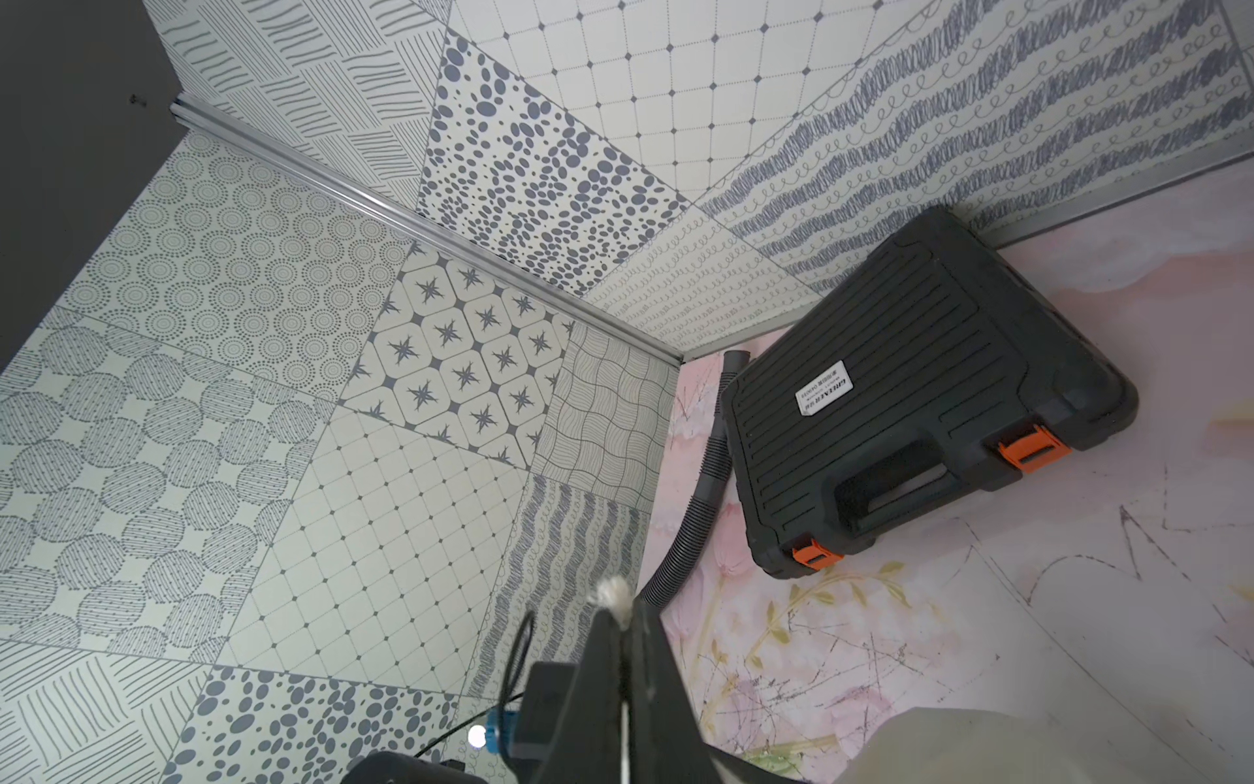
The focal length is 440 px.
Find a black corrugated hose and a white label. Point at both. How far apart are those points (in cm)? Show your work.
Black corrugated hose: at (676, 567), depth ≈ 71.8 cm
White label: at (833, 385), depth ≈ 52.3 cm
Gap in the image plane ≈ 32.3 cm
Depth gap = 71.8 - 52.3 = 19.5 cm
Straight-line distance = sqrt(gap in the image plane^2 + depth gap^2) = sqrt(32.3^2 + 19.5^2) = 37.7 cm
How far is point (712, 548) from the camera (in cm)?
71.2
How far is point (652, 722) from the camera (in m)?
0.064
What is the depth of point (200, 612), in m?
0.593
